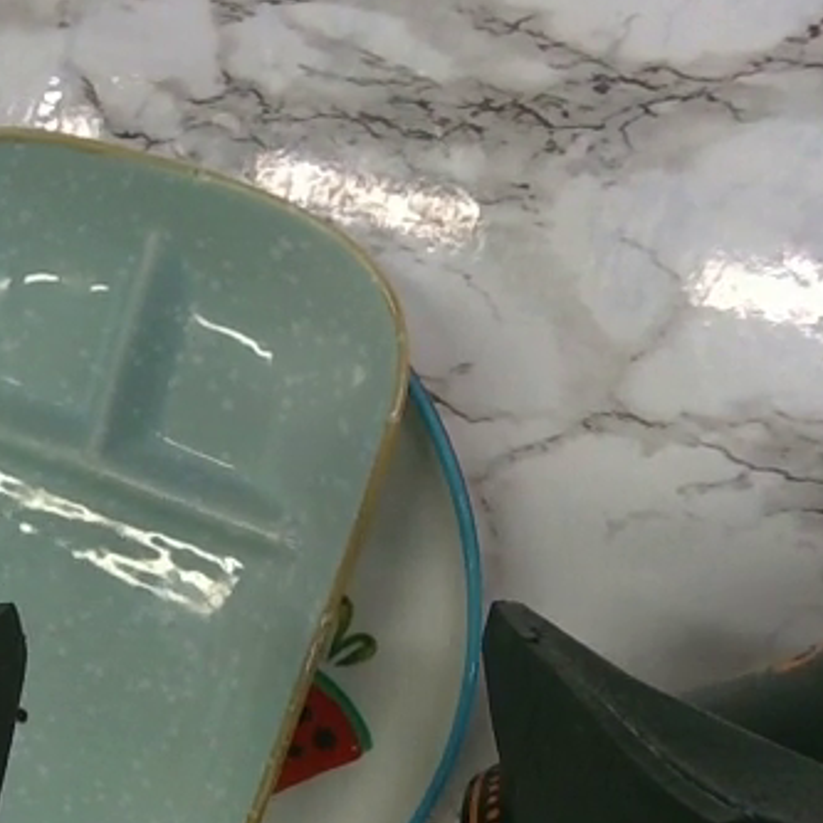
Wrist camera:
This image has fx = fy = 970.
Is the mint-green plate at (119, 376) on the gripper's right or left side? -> That's left.
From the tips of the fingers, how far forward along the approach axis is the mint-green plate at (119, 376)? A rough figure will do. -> I'd say 90 millimetres.
